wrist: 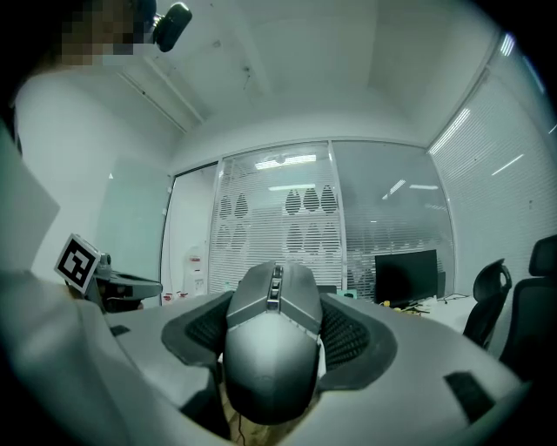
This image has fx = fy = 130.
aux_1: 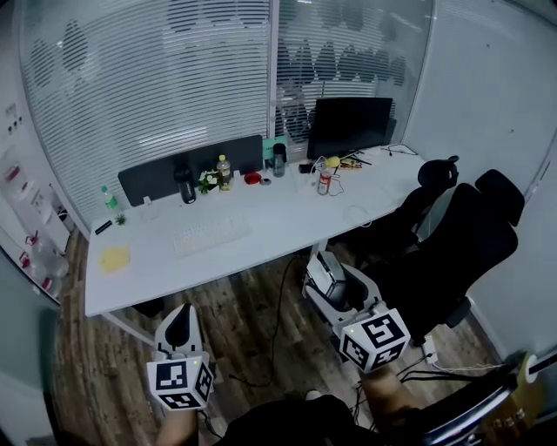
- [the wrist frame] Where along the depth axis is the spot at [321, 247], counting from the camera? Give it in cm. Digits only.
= 103.4
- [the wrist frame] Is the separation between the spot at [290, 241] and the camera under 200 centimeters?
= Yes.
